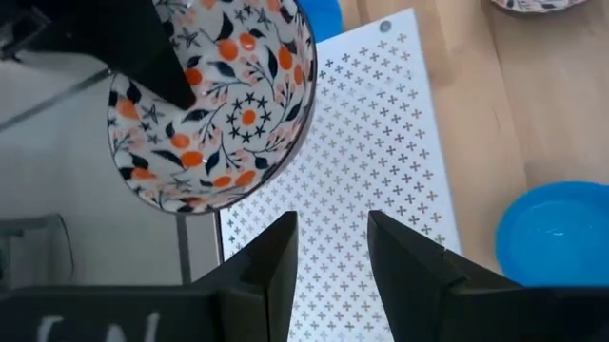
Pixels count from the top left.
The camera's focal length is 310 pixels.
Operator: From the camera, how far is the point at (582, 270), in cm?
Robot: 29 centimeters
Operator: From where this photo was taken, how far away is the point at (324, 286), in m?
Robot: 0.26 meters
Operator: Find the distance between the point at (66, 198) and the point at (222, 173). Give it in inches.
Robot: 103 inches
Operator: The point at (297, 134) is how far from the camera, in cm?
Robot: 15 centimeters
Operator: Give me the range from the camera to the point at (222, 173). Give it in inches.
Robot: 7 inches
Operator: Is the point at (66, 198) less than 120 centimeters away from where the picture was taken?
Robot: no
